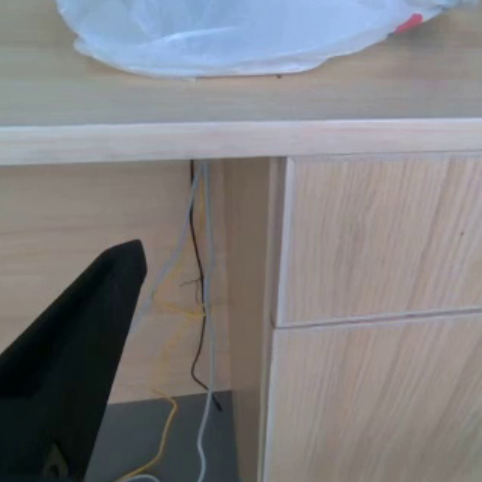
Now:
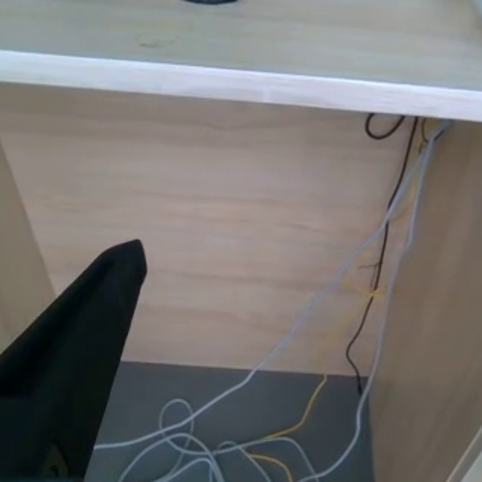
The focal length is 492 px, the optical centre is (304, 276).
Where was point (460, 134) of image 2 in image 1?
hidden
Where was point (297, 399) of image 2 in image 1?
[152, 429]
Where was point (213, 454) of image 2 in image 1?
out of view
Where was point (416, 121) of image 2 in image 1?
hidden
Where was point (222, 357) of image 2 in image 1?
hidden
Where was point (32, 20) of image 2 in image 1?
out of view
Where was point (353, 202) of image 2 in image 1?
[148, 218]
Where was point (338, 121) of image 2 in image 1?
hidden
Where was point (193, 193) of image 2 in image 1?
out of view
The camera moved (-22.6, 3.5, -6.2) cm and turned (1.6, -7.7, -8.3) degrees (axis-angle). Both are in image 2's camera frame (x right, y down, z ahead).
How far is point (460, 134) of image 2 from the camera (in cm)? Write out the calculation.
In image 1: hidden, so can't triangulate
Depth by eye ≈ 71.3 cm
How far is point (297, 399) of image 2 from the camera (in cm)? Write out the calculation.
In image 1: (152, 429)
Lens distortion: small
Without the rotation = (152, 429) rotated by (-1.6, 7.7, 8.3) degrees = (200, 420)
Parallax in x = 200 − 297 = -97 px
Pixels from centre = 200 − 304 = -104 px
Depth = (focal length × move right − pixels from centre × move ahead) ÷ parallax = (492 × (-22.6) − (-104) × (-6.2)) ÷ (-97) = (-11119.2 − 644.8) ÷ (-97) = -11764 ÷ (-97) = 121.3 cm
